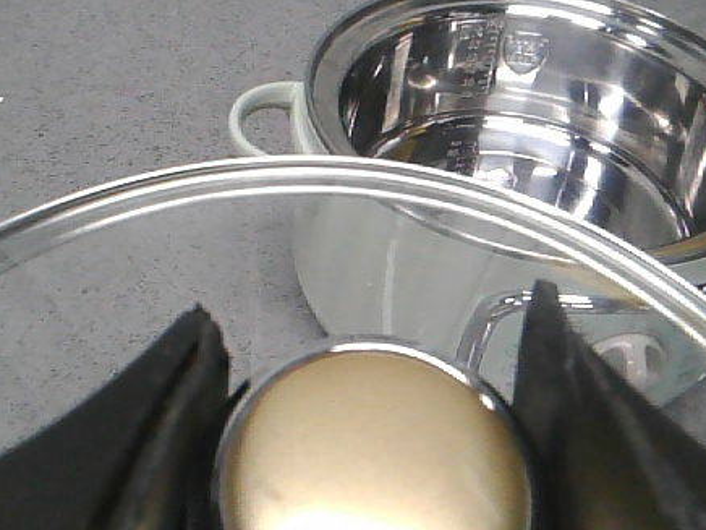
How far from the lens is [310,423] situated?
0.103 meters

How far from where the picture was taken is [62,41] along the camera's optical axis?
638 millimetres

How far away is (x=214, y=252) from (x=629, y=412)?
0.404 meters

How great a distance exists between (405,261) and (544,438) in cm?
20.2

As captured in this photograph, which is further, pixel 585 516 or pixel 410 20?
pixel 410 20

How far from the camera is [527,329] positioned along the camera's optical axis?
0.395 ft

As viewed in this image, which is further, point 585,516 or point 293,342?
point 293,342

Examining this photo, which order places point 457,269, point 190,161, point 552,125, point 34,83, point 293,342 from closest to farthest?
1. point 457,269
2. point 293,342
3. point 552,125
4. point 190,161
5. point 34,83

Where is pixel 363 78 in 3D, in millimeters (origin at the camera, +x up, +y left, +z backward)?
(99, -5, -418)

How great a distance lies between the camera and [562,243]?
7.78 inches

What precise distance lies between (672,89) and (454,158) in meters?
0.130

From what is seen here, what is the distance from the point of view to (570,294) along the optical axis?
0.206 meters

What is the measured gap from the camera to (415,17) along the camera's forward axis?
17.37 inches

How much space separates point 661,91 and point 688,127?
0.097 feet

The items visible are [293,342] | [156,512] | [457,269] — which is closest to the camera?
[156,512]

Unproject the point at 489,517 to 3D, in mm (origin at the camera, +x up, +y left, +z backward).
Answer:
(-29, -16, -95)

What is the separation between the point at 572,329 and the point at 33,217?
12.2 centimetres

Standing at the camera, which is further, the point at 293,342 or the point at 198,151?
the point at 198,151

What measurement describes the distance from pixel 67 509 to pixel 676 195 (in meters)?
0.407

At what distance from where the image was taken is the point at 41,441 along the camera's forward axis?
0.084 m

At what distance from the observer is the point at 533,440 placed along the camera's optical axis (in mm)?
109

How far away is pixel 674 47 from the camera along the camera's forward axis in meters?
0.423

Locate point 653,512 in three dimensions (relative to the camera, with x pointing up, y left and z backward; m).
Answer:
(-0.024, -0.029, -0.079)
